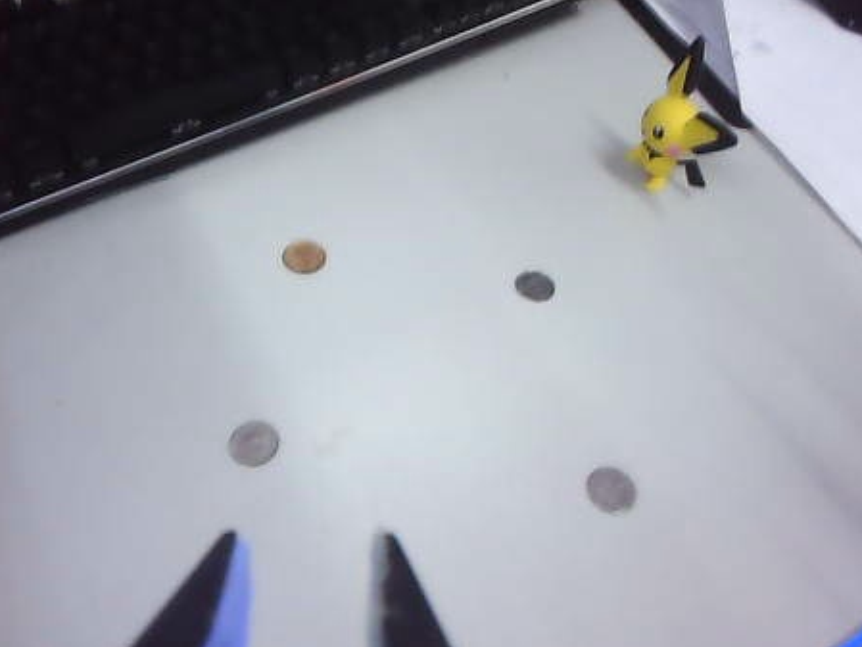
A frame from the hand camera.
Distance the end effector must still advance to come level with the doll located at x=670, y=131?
0.340 m
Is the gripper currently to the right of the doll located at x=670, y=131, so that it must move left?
No
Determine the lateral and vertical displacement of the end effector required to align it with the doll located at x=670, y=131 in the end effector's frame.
0.146 m right; 0.105 m down
